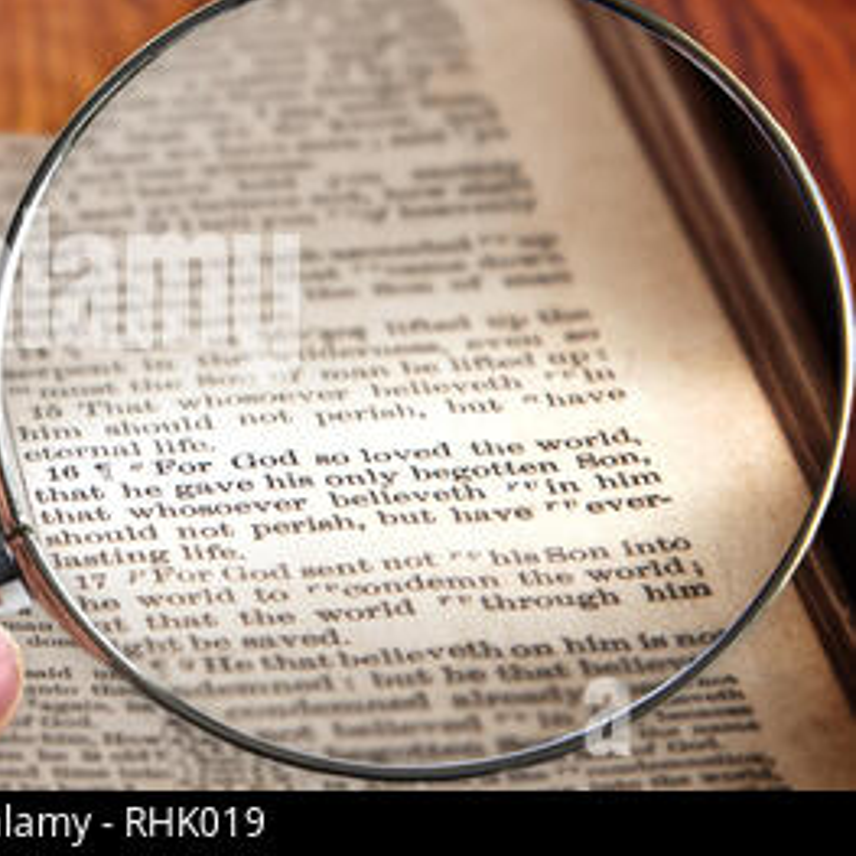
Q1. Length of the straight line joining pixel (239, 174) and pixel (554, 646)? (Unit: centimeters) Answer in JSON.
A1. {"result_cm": 9.3}

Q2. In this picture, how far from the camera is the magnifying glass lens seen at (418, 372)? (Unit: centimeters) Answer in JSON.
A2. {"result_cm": 29.4}

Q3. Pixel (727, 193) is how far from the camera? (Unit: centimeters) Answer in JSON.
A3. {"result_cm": 31.2}

